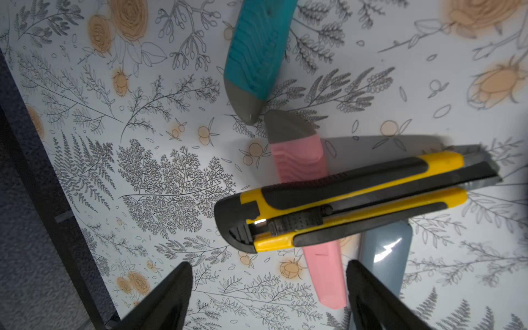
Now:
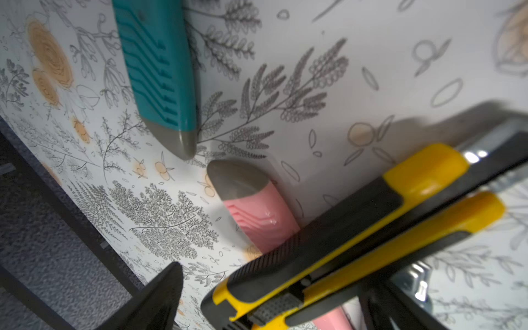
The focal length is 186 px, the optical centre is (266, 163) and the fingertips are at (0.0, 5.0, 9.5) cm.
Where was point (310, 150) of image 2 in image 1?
[351, 134]
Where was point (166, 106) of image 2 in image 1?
[255, 76]
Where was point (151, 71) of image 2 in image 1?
[256, 48]
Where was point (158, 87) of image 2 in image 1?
[257, 61]
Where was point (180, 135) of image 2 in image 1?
[254, 102]
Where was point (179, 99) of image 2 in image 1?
[269, 74]
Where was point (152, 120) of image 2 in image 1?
[236, 83]
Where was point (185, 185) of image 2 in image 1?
[223, 152]
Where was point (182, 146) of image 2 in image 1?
[251, 111]
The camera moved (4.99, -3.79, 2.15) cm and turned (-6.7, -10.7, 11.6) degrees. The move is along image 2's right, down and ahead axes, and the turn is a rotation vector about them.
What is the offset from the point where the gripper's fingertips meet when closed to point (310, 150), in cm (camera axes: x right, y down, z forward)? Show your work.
Match in image 1: (351, 134)
Lens distortion: small
Without the rotation = (351, 134) rotated by (6.7, 10.7, -11.6) degrees = (390, 84)
Shift in x = 390 − 310 = 80 px
Pixels from centre = 390 − 266 = 124 px
Depth = (focal length × move right − pixels from centre × move ahead) ÷ shift = (186 × 4.99 − 124 × 2.15) ÷ 80 = (928.14 − 266.6) ÷ 80 = 661.54 ÷ 80 = 8.3 cm
Right of the camera = (x − centre x) × depth ÷ focal length = (310 − 266) × 8.3 ÷ 186 = 2.0 cm
Down from the camera = (y − centre y) × depth ÷ focal length = (150 − 163) × 8.3 ÷ 186 = -0.6 cm
From the fingertips = (right, down, depth) − fingertips = (2.0, -0.6, 8.3) − (0.0, 5.0, 9.5) = (2.0, -5.6, -1.2) cm
Between the fingers? no
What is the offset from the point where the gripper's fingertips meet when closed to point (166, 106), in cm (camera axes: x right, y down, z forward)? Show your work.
Match in image 1: (255, 76)
Lens distortion: small
Without the rotation = (255, 76) rotated by (6.7, 10.7, -11.6) degrees = (269, 49)
Shift in x = 269 − 166 = 103 px
Pixels from centre = 269 − 266 = 3 px
Depth = (focal length × move right − pixels from centre × move ahead) ÷ shift = (186 × 4.99 − 3 × 2.15) ÷ 103 = (928.14 − 6.45) ÷ 103 = 921.69 ÷ 103 = 8.9 cm
Right of the camera ≈ -4.9 cm
Down from the camera ≈ -2.6 cm
From the fingertips = (right, down, depth) − fingertips = (-4.9, -2.6, 8.9) − (0.0, 5.0, 9.5) = (-4.9, -7.6, -0.6) cm
Between the fingers? no
